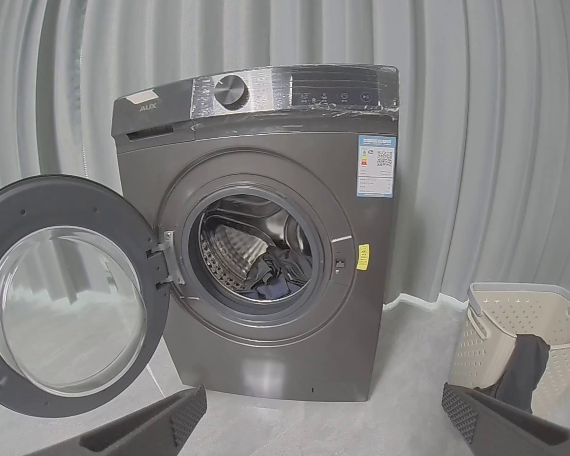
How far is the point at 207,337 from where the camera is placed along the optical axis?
62.1 cm

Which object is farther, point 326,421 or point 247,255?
point 247,255

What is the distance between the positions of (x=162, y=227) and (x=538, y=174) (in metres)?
1.51

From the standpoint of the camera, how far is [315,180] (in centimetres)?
46.6

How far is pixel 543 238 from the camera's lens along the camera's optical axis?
2.828 ft

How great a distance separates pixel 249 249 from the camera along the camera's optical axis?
84.9cm

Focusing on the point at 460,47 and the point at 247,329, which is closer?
the point at 247,329

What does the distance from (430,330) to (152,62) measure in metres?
1.61

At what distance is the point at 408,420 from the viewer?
52.9 cm

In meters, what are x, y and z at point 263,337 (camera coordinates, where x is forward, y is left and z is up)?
(0.589, 0.058, -0.268)

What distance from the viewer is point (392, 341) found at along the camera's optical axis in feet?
2.85

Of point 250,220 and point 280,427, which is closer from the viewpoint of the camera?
point 280,427

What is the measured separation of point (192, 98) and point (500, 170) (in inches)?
47.93

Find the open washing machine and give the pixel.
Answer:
[280,211]

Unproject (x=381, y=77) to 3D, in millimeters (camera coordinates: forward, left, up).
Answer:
(390, -158, 266)

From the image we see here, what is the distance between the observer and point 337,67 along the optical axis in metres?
0.40

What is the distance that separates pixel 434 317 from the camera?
3.206 ft

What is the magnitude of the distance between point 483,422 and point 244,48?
3.659 feet
